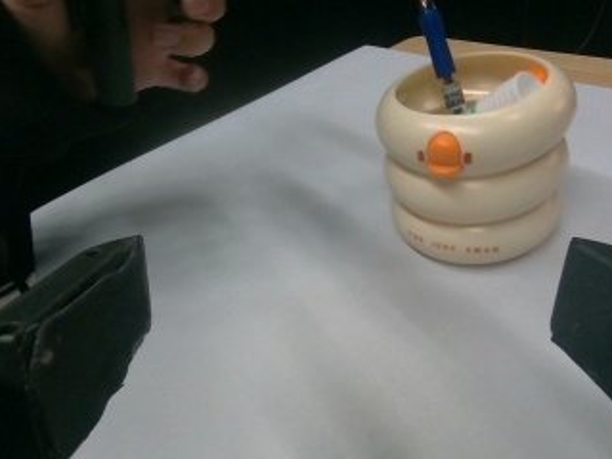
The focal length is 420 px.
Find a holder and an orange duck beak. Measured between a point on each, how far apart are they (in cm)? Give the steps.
Holder: at (479, 161), depth ≈ 19.9 cm
Orange duck beak: at (442, 155), depth ≈ 20.0 cm
Difference in the image plane ≈ 1.7 cm
Depth difference = 20.0 − 19.9 = 0.1 cm
Total distance = √(difference in the image plane² + depth difference²) = √(1.7² + 0.1²) = 1.7 cm
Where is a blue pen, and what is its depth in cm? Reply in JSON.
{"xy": [438, 43], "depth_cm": 23.1}
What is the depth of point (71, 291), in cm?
6.5
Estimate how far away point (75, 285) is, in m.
0.07
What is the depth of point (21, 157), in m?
0.28
